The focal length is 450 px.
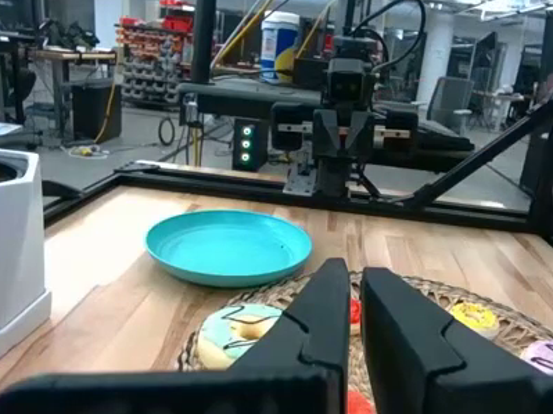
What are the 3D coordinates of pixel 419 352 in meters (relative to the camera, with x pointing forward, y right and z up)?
(0.063, 0.021, -0.021)

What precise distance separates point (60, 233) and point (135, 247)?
0.08 meters

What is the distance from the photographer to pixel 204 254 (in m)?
0.47

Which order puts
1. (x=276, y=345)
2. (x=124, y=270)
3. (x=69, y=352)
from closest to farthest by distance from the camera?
1. (x=276, y=345)
2. (x=69, y=352)
3. (x=124, y=270)

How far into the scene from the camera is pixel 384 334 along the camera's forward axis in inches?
3.06

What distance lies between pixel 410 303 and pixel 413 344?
1.4 centimetres

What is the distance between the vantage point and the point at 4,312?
1.034 ft

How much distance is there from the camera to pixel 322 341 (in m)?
0.07

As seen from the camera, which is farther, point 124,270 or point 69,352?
point 124,270

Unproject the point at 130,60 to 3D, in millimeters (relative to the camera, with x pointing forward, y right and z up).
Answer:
(3749, -1173, 1197)

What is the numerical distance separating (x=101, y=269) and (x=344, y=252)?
0.806 ft

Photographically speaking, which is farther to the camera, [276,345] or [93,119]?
[93,119]

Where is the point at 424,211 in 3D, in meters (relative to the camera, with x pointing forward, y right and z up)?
(0.645, 0.219, -0.006)

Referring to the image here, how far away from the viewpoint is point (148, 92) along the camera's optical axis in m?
3.81

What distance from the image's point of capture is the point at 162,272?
42.0 centimetres

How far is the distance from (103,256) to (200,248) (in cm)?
9.3

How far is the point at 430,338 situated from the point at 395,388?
1.3cm

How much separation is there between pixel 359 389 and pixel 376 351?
9.17 inches

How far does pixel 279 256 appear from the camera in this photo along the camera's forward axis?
18.61 inches

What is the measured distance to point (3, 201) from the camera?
288 millimetres

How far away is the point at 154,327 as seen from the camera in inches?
13.52

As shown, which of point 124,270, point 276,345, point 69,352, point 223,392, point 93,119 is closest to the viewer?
point 223,392

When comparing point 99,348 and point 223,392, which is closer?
point 223,392
